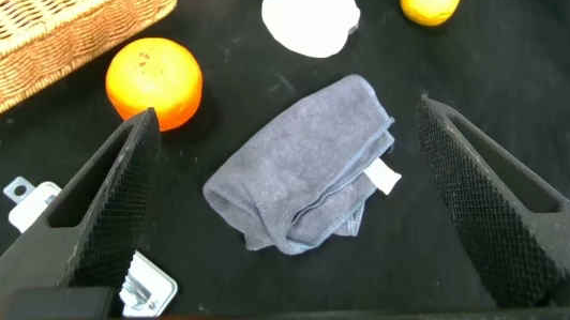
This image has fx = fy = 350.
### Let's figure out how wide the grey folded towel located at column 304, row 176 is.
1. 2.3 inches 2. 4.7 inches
2. 4.7 inches

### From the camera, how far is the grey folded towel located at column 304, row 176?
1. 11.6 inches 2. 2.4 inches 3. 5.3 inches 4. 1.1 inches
1. 11.6 inches

